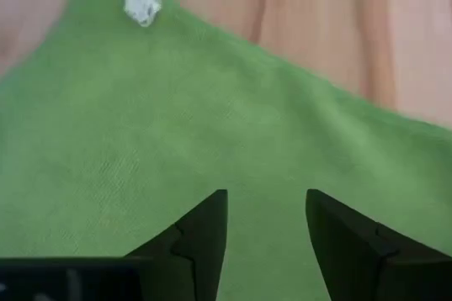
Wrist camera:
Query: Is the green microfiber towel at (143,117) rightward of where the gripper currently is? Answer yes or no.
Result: No.
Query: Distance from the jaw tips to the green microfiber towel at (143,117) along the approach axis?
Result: Approx. 3.0 inches.
